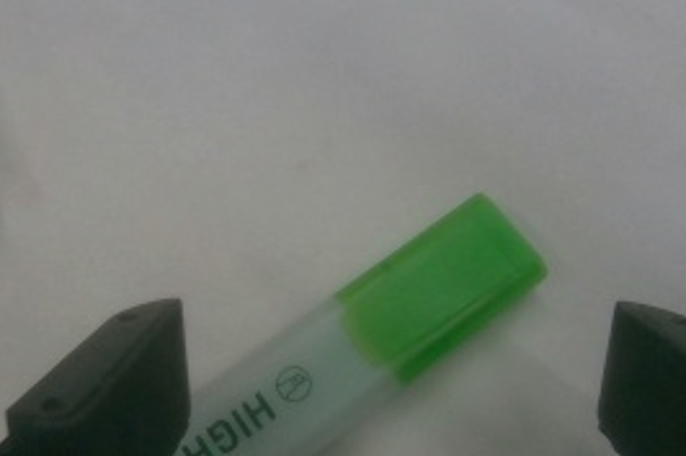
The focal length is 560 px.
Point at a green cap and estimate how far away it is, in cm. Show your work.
Location: (444, 284)
Opposite edges: (359, 347), (515, 232)
Span in the image = √((515 - 359)² + (347 - 232)²) = 194 px
Actual span ≈ 4.1 cm
Depth = focal length × actual span / span in the image = 560 × 4.1 / 194 = 11.8 cm
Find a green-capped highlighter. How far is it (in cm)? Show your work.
Location: (292, 398)
Opposite edges: (261, 350), (331, 442)
Span in the image = √((331 - 261)² + (442 - 350)²) = 116 px
Actual span ≈ 2.3 cm
Depth = focal length × actual span / span in the image = 560 × 2.3 / 116 = 11.1 cm
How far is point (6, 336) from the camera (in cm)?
13.2
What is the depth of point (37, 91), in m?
0.149
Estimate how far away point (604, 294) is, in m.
0.126
